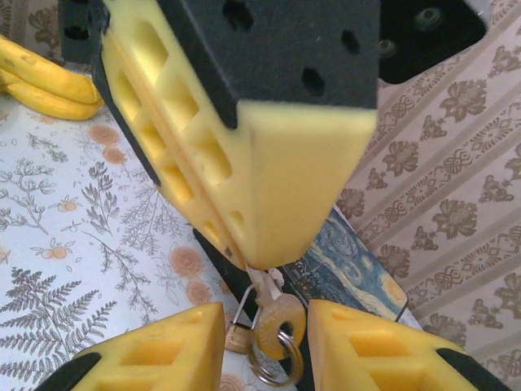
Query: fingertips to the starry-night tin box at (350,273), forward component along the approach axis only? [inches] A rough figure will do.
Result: 9
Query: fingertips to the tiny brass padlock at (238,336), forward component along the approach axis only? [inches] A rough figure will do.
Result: 6
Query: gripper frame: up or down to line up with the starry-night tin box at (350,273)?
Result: down
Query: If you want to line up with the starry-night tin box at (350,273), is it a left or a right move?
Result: right
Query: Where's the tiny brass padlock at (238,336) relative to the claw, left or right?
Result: left
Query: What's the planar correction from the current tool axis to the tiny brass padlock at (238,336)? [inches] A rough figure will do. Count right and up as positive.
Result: -1, -8
